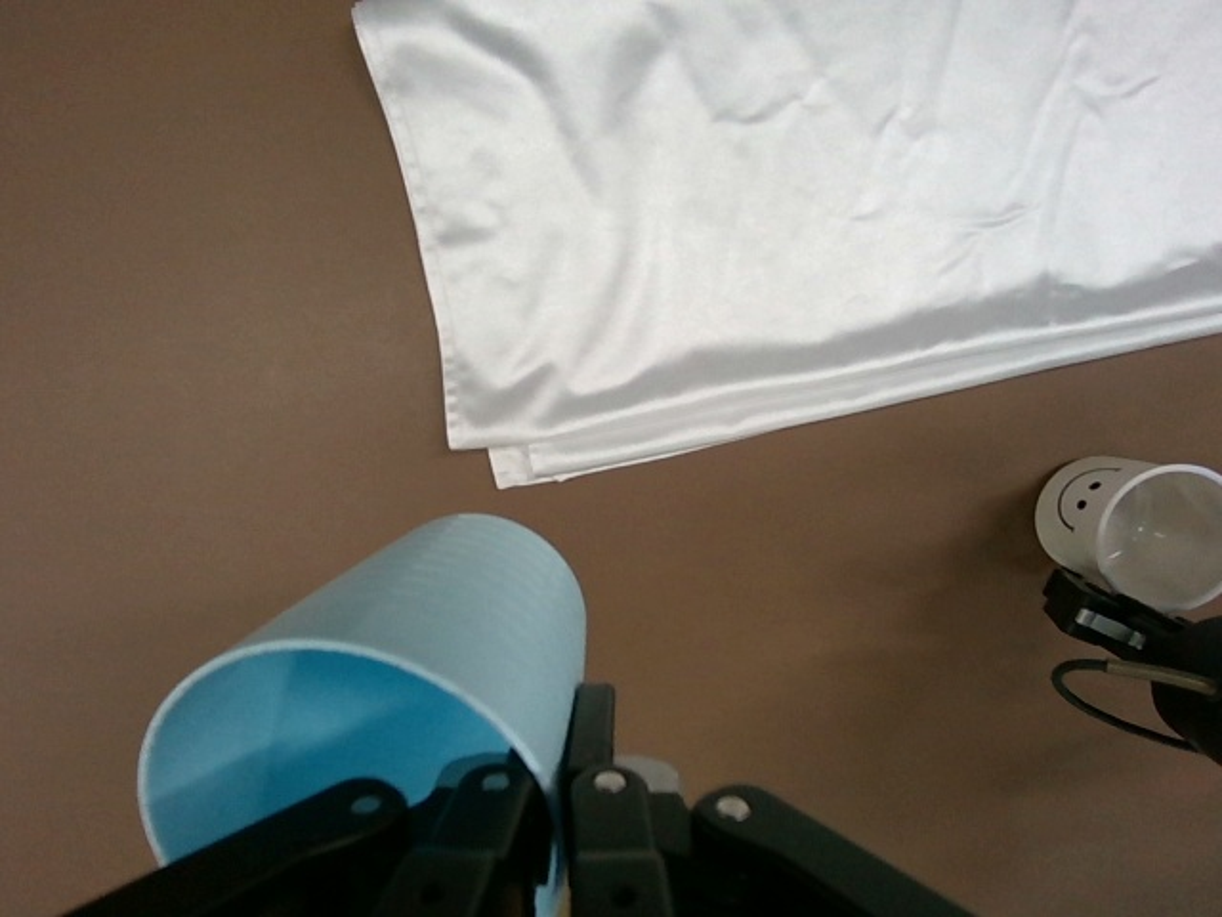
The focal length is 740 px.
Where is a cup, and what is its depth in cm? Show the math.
Pixel: (1135, 526)
Endpoints: (1124, 592), (1137, 461)
Size in pixels = sqrt((1137 - 1124)**2 + (592 - 461)**2) = 132 px
Actual size ~ 8.5 cm
Depth = focal length * actual size / size in pixels = 740 * 8.5 / 132 = 47.7 cm
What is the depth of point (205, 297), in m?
0.547
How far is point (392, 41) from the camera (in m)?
0.505
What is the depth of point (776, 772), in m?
0.580
